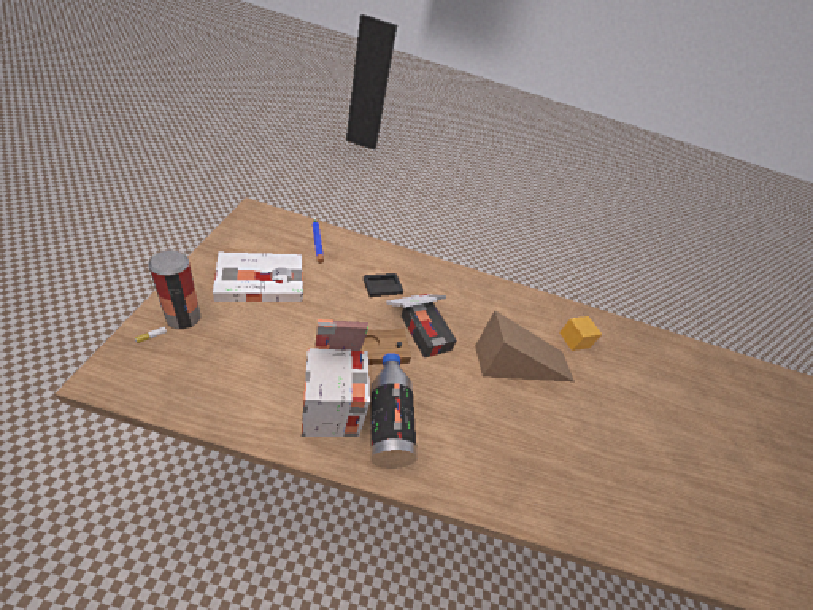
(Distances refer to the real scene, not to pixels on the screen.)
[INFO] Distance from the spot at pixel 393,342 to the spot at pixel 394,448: 223 mm
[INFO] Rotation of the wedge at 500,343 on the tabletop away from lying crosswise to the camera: 5°
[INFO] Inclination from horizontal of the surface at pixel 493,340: 90°
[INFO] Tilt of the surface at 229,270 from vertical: 90°
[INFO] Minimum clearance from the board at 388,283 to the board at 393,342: 97 mm
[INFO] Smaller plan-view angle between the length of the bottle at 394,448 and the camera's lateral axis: 87°
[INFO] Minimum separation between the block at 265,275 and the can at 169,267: 32 mm
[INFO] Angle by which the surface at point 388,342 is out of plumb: 88°
